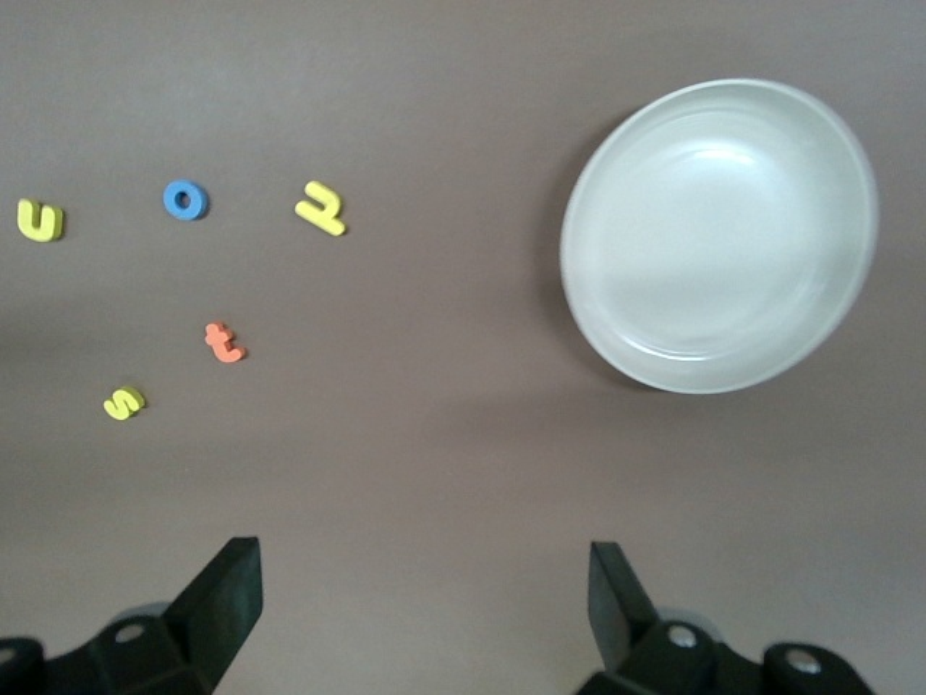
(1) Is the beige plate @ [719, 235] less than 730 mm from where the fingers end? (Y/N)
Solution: Y
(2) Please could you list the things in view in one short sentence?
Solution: There is a round white plate, three yellow letters, a blue letter, an orange letter and two black gripper fingers.
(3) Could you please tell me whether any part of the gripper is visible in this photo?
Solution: Yes, it is.
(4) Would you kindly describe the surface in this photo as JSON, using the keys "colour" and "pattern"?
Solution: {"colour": "greyish brown", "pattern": "plain"}
